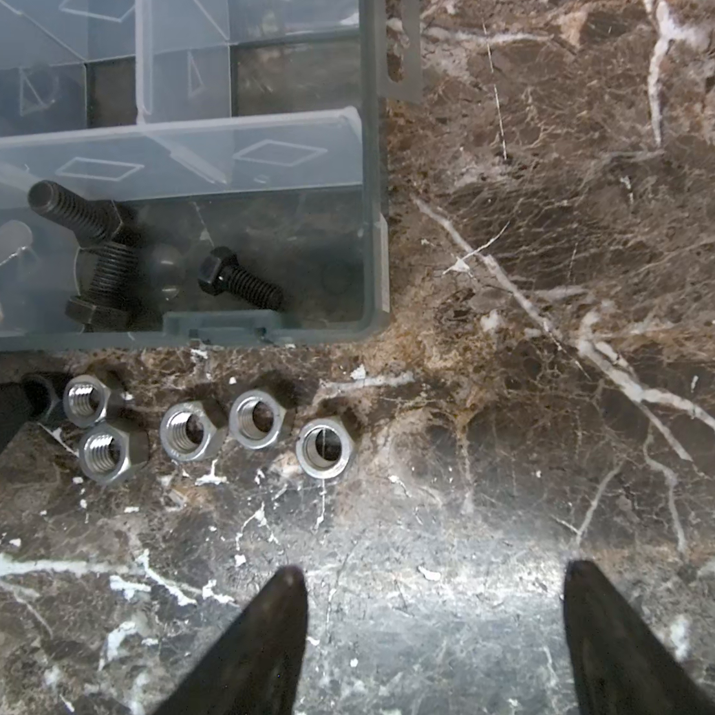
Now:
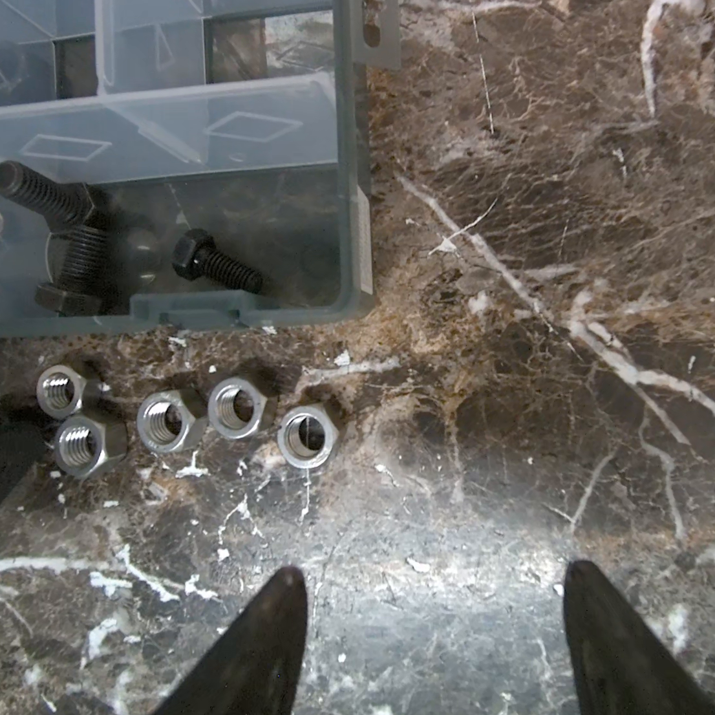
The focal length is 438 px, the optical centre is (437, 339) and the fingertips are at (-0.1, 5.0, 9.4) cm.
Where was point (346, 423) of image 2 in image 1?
[361, 435]
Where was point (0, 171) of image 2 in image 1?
[37, 191]
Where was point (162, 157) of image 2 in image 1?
[190, 178]
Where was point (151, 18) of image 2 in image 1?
[180, 44]
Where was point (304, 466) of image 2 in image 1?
[320, 476]
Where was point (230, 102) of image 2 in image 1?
[261, 132]
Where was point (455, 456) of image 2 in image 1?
[466, 468]
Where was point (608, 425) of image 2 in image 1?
[614, 441]
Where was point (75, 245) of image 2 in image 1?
[104, 260]
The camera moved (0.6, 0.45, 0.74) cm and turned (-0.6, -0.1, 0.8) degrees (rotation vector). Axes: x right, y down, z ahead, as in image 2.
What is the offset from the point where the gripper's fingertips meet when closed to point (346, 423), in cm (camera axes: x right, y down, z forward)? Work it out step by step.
Same point in image 1: (361, 435)
Lens distortion: small
Without the rotation = (361, 435) rotated by (0.6, 0.1, -0.8) degrees = (363, 431)
Disparity in x = 363 - 346 = 17 px
Pixels from centre = 363 - 437 = -74 px
Depth = (focal length * move right - pixels from centre * move ahead) / disparity = (438 * 0.6 - (-74) * 0.74) / 17 = (262.8 - (-54.76)) / 17 = 317.56 / 17 = 18.7 cm
Right of the camera: about -3.9 cm
Down from the camera: about 3.4 cm
Offset = (right, down, depth) - fingertips = (-3.9, 3.4, 18.7) - (-0.1, 5.0, 9.4) = (-3.8, -1.6, 9.3) cm
Is that point where the fingertips would close? no
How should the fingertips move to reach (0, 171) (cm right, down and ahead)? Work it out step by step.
Same point in image 1: (37, 191)
Lens distortion: small
Without the rotation = (37, 191) rotated by (0.6, 0.1, -0.8) degrees = (35, 192)
Disparity in x = 35 - 0 = 35 px
Pixels from centre = 35 - 437 = -402 px
Depth = (focal length * move right - pixels from centre * move ahead) / disparity = (438 * 0.6 - (-402) * 0.74) / 35 = (262.8 - (-297.48)) / 35 = 560.28 / 35 = 16.0 cm
Right of the camera: about -16.0 cm
Down from the camera: about -5.8 cm
Offset = (right, down, depth) - fingertips = (-16.0, -5.8, 16.0) - (-0.1, 5.0, 9.4) = (-15.9, -10.8, 6.6) cm
Is that point where the fingertips would close? no
